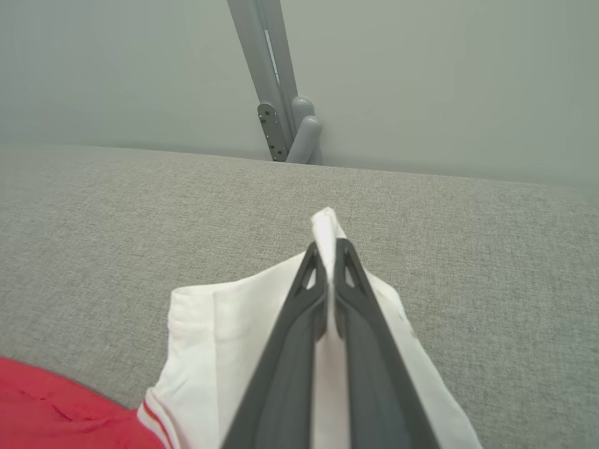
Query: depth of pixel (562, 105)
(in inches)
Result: It's 16.1 in away.
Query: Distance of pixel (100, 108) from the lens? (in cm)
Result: Around 67.1 cm.
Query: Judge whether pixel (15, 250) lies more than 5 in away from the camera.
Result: Yep.
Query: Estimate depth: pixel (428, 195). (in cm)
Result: Looks like 25.0 cm.
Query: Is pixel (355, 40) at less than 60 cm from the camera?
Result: Yep.
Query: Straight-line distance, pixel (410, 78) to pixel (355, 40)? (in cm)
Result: roughly 9.8 cm
